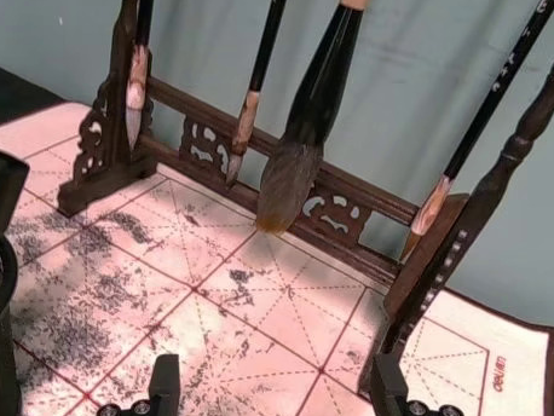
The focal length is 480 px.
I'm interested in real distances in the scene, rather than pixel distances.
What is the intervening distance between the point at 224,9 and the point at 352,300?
10.16 inches

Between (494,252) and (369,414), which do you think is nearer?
(369,414)

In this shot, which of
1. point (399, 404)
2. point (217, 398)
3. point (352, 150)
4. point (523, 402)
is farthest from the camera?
point (352, 150)

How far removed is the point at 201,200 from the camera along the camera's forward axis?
0.412 meters

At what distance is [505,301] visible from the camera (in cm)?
40.0

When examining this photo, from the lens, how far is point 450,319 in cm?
37.4

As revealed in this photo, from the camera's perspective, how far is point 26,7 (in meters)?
0.475

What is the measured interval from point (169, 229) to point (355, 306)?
15.4cm

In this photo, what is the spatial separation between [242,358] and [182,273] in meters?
0.079

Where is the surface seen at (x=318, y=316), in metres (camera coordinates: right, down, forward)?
(0.029, 0.077, 0.339)

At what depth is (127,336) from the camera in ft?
0.923

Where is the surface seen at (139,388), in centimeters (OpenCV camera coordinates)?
(-7.6, 10.0, 25.7)

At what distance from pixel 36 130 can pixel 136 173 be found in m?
0.114

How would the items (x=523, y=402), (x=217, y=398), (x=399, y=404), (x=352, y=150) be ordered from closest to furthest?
(x=399, y=404) < (x=217, y=398) < (x=523, y=402) < (x=352, y=150)

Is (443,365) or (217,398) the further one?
(443,365)

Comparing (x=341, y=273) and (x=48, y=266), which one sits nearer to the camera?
(x=48, y=266)

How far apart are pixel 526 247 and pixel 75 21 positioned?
45.2 centimetres

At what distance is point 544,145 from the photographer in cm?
34.4

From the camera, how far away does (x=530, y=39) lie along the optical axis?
21.3 centimetres

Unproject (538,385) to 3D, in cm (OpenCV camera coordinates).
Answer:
(18.4, 12.5, 34.0)

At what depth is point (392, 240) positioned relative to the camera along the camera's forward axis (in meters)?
0.407

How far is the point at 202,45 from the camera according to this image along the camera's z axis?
0.418 meters

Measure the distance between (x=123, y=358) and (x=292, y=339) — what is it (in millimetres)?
109
